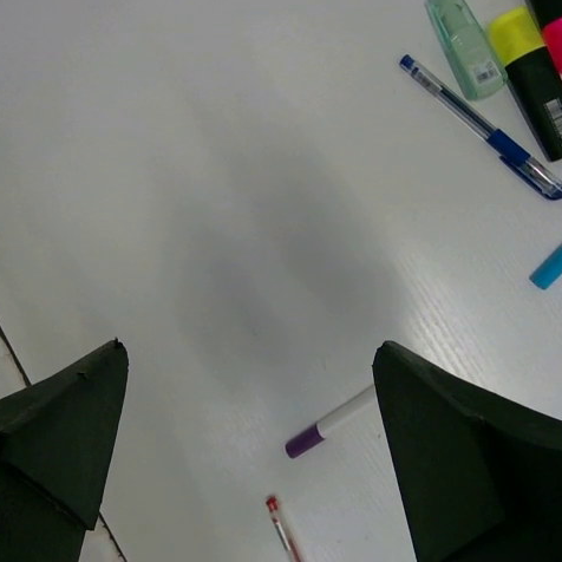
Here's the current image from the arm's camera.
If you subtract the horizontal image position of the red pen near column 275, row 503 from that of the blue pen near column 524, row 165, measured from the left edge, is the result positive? yes
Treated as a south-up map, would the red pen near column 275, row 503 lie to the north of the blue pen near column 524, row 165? yes
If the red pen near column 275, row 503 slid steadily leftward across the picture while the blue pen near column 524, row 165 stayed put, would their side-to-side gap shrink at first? no
